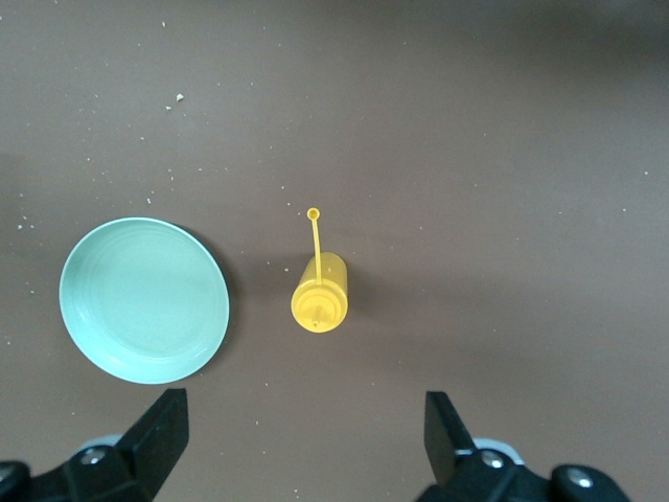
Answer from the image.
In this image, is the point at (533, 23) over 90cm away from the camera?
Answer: no
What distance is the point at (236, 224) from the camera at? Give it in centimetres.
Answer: Estimated at 47.3cm.
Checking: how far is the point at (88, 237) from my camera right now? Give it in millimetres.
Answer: About 451mm from the camera.
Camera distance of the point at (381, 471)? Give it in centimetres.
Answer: The camera is 52.0cm from the point at (381, 471).
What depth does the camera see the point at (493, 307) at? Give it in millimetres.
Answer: 482mm from the camera.
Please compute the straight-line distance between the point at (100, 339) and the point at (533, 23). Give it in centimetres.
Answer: Roughly 61.2cm.
